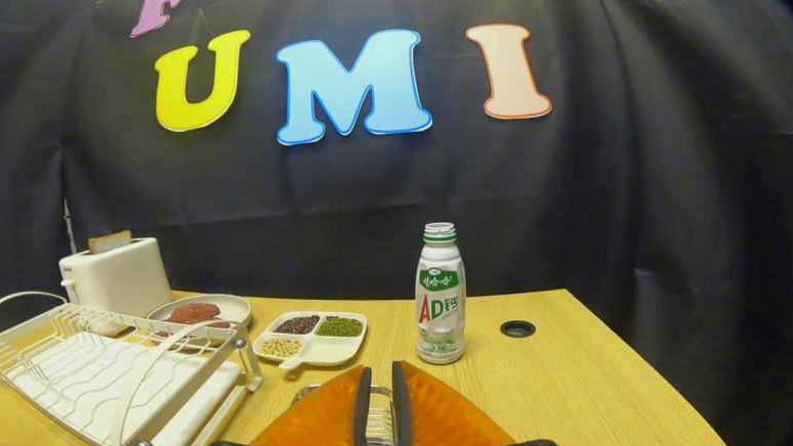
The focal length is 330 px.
If image x increased to the left instead, would the x of the white toaster minus the x of the white drink bottle located at (441, 293) be negative or positive? Answer: Positive.
Scanning the picture right to left like Arabic text, which would you reach first, the white drink bottle located at (441, 293) or the white toaster? Answer: The white drink bottle.
